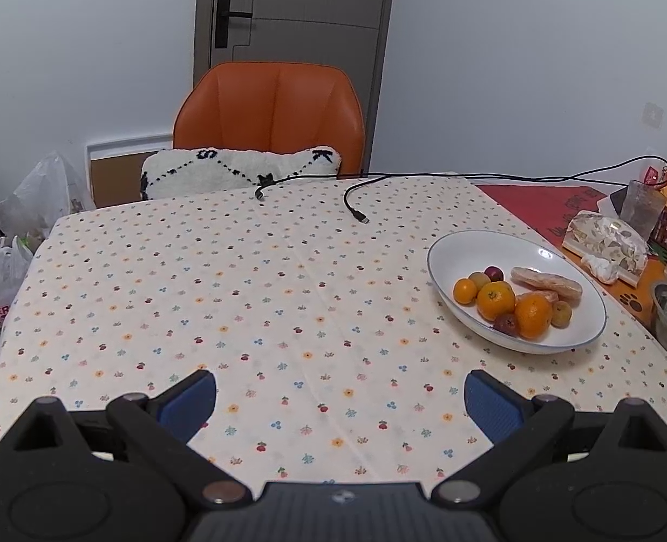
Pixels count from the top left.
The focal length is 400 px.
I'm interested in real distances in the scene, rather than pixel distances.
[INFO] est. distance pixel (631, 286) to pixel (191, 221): 63.5 centimetres.
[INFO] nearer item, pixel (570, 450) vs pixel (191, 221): Pixel (570, 450).
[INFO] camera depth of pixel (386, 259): 46.1 centimetres.
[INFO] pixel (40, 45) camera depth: 109.2 centimetres.
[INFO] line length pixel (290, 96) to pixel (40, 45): 117.9 centimetres.
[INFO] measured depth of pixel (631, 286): 47.8 centimetres.
